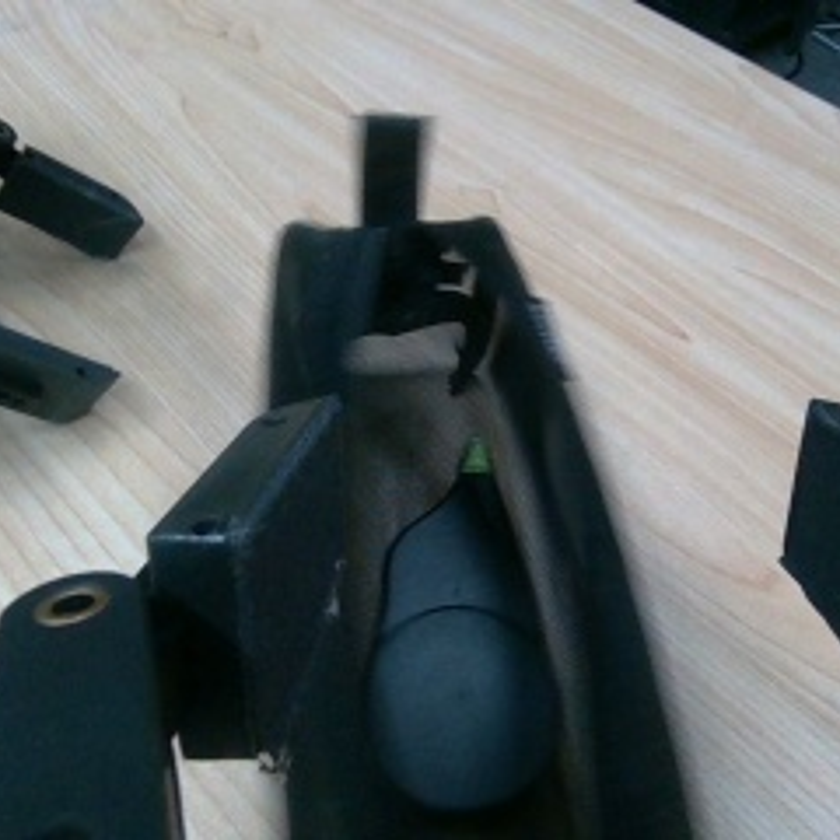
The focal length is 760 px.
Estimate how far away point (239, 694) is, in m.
0.069
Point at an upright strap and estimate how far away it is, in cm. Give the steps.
Pixel: (393, 166)
Endpoints: (385, 224), (394, 112)
Span in pixels = √((394 - 385)² + (224 - 112)²) = 112 px
True span ≈ 2.7 cm
Distance = focal length × true span / span in pixels = 760 × 2.7 / 112 = 18.3 cm
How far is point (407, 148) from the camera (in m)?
0.191
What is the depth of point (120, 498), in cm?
21.4
